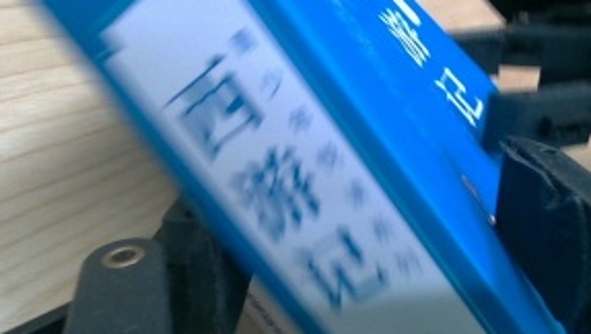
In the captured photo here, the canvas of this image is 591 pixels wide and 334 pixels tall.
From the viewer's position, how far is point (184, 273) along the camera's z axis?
75mm

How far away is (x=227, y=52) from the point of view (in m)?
0.071

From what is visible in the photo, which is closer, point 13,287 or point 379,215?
point 379,215

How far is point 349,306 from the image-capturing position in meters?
0.083

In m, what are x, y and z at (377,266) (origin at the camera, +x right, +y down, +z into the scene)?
(0.015, 0.018, 0.081)

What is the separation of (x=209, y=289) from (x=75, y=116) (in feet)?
0.294

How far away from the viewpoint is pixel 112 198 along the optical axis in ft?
0.433

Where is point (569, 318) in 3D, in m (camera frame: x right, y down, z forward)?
(0.046, 0.025, 0.072)

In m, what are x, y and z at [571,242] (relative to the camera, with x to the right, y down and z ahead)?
(0.045, 0.012, 0.070)

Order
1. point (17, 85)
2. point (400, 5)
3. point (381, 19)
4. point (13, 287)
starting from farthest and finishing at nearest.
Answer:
1. point (400, 5)
2. point (381, 19)
3. point (17, 85)
4. point (13, 287)

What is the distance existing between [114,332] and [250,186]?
0.032 meters

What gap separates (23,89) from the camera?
0.444 feet

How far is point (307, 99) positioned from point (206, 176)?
20mm

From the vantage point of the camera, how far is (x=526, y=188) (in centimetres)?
8.1

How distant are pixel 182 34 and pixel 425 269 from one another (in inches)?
2.30

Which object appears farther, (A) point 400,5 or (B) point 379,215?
(A) point 400,5

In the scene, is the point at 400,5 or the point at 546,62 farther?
the point at 546,62

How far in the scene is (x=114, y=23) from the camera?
0.250 feet

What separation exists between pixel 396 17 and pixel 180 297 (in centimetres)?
13.6

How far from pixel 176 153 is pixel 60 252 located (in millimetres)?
66

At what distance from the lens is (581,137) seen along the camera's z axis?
156 millimetres

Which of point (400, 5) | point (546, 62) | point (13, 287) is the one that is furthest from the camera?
point (546, 62)

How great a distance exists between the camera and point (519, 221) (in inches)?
3.28
